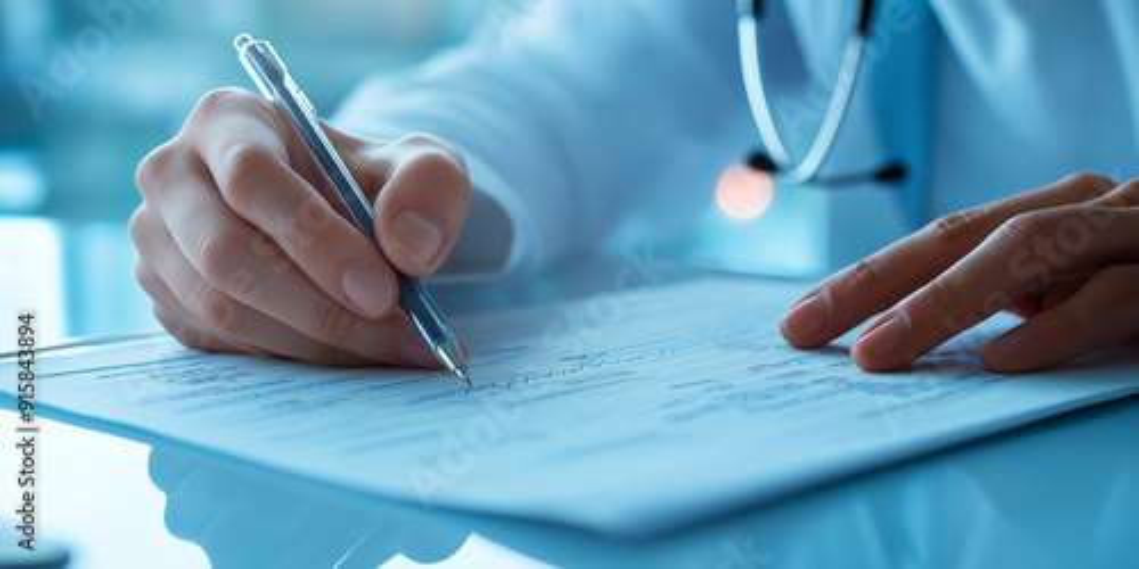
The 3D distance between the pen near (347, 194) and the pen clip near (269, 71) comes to 5.0 centimetres.
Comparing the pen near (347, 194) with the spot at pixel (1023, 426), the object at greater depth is the pen near (347, 194).
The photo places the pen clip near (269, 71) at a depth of 47.7 centimetres.
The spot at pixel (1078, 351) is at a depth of 44.6 centimetres.
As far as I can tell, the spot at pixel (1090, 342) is 44.7 centimetres from the camera.
